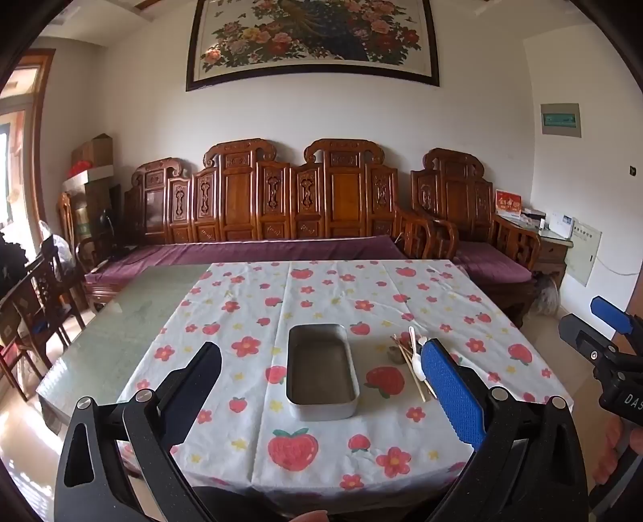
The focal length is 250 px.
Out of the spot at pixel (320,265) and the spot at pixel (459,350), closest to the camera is the spot at pixel (459,350).
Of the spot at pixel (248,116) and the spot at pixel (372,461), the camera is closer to the spot at pixel (372,461).
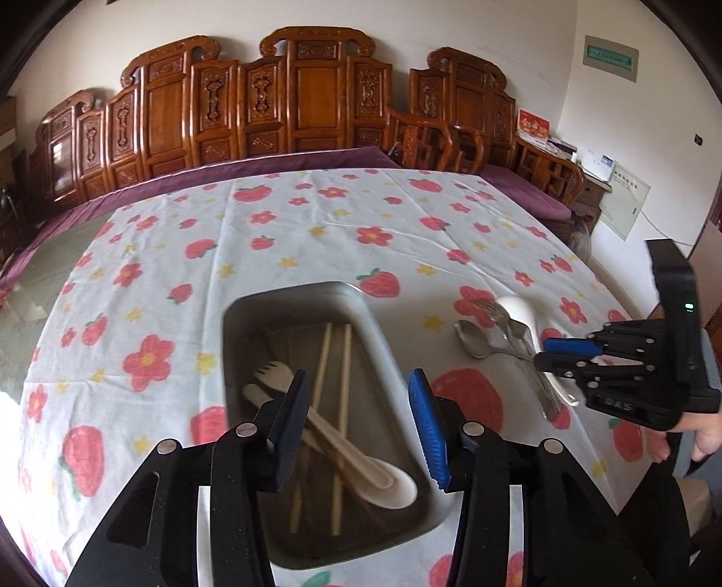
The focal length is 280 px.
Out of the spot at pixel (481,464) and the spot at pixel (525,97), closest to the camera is the spot at pixel (481,464).
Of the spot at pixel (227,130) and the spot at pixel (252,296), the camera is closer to the spot at pixel (252,296).
